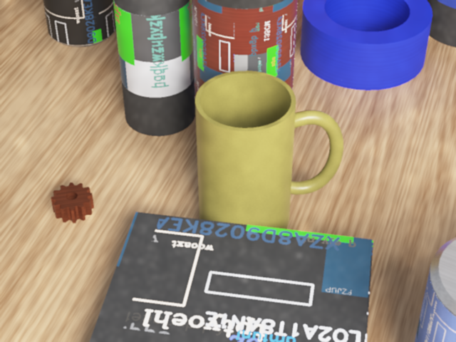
Depth estimate for the gear at [73, 202], please. Use centimetres. Number only.
Answer: 67
Along the optical axis, what's the offset from the mug at [254, 155] to the spot at [187, 174], in centimetres? Number only.
Answer: 12
Calculate the distance from the mug at [254, 155] to the spot at [404, 79]. Use centimetres. Number only.
Answer: 26
From the spot at [303, 97], how far is the gear at [73, 202], in centimetres? Number only.
Answer: 23
Estimate the distance between the camera and the spot at [162, 47]. Use centimetres. Number only.
Answer: 69
how far is it the spot at [120, 46] to the spot at [289, 311]
Use centimetres. Number only.
Answer: 26
